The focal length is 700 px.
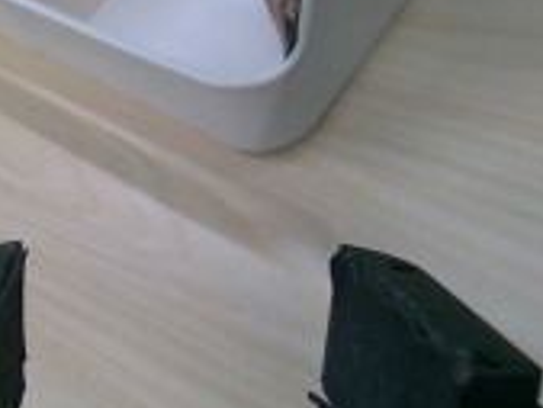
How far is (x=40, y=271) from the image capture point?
0.232 meters

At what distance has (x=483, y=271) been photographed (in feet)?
0.717

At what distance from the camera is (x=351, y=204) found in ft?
0.764

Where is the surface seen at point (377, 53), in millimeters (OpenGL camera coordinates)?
(34, 52, -259)

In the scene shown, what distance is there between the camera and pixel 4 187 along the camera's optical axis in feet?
0.819

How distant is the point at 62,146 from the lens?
25.6cm

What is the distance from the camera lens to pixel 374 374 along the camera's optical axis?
93 millimetres

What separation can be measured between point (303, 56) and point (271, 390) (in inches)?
3.71

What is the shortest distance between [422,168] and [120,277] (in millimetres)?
102

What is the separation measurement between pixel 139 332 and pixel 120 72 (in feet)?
0.284

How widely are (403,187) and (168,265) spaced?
77 millimetres

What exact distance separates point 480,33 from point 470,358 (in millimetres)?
201

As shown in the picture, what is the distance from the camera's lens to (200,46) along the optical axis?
0.875ft

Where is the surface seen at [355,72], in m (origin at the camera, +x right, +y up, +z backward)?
(0.027, 0.045, -0.256)

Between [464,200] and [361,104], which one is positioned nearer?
[464,200]

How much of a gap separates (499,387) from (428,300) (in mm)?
16

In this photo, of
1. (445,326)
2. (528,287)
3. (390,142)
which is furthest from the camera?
(390,142)

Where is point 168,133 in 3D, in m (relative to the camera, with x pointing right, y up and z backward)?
(-0.038, 0.026, -0.253)

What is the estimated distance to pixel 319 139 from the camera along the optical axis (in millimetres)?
245

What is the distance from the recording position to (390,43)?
0.261m

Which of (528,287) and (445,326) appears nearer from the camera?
(445,326)

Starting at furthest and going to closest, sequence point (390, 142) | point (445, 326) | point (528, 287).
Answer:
point (390, 142) > point (528, 287) > point (445, 326)

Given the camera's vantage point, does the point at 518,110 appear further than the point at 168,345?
Yes
